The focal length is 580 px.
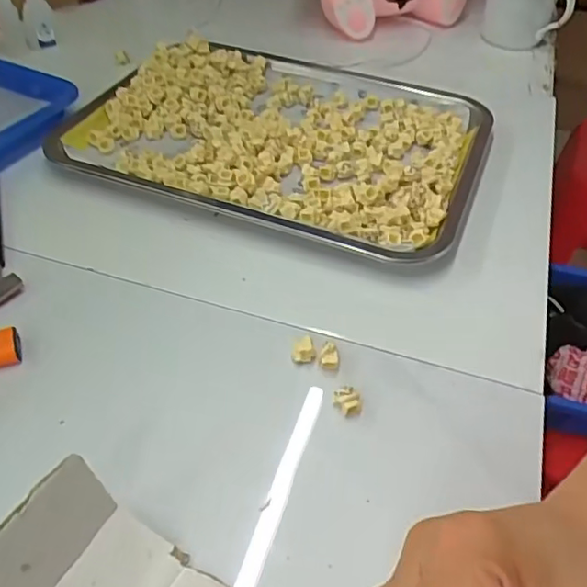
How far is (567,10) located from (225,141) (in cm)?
45.2

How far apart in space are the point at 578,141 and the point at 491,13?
16.61 inches

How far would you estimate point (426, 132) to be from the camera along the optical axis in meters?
0.54

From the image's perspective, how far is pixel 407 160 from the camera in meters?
0.52

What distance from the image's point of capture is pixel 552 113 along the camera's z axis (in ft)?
2.03

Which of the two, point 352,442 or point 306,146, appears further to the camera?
point 306,146

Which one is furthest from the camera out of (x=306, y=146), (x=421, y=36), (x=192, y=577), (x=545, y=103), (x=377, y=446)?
(x=421, y=36)

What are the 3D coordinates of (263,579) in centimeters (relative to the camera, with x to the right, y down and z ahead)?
(-1.4, 13.6, 27.9)

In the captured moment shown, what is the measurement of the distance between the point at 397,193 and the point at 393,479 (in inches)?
9.32

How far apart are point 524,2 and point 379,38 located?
6.77 inches

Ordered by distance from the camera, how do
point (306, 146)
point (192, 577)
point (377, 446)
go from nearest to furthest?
1. point (192, 577)
2. point (377, 446)
3. point (306, 146)

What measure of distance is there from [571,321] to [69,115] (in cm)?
62.4

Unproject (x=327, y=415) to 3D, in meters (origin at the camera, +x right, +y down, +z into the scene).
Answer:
(0.020, 0.072, 0.343)

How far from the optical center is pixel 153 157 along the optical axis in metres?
0.50

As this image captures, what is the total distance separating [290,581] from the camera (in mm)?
279

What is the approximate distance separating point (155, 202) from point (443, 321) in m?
0.24

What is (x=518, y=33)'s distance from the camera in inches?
27.98

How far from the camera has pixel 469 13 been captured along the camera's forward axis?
0.77 meters

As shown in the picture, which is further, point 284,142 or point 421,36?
point 421,36

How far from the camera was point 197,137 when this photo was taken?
0.54 metres

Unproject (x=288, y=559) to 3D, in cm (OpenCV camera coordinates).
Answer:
(-0.2, 13.1, 28.7)

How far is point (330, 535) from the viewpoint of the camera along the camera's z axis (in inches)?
11.69

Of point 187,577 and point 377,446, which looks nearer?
point 187,577
